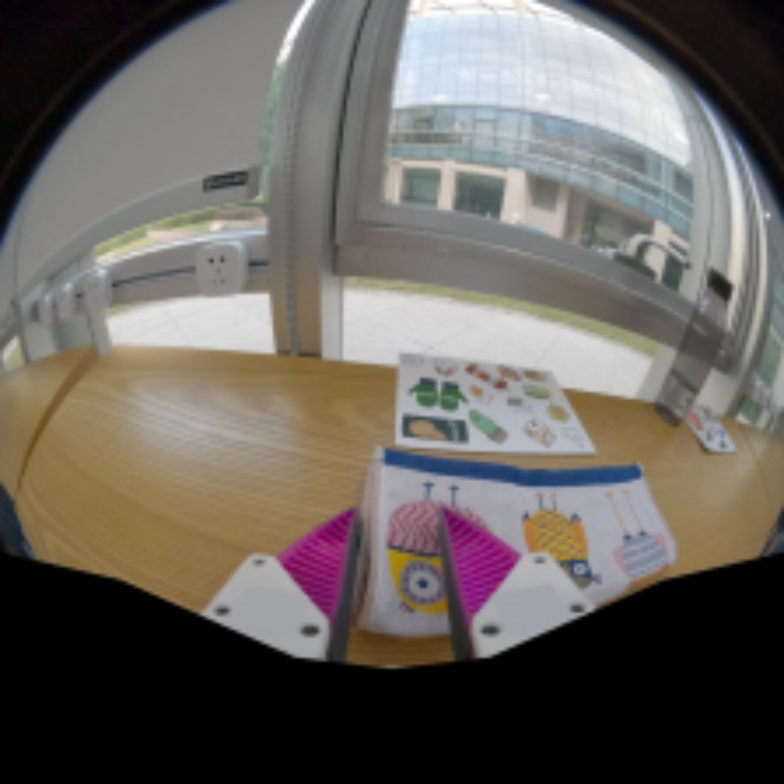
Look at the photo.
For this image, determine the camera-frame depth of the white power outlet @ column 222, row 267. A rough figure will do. 31 cm
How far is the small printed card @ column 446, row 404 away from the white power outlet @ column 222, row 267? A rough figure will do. 31 cm
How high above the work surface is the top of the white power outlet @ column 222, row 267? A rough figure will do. 13 cm
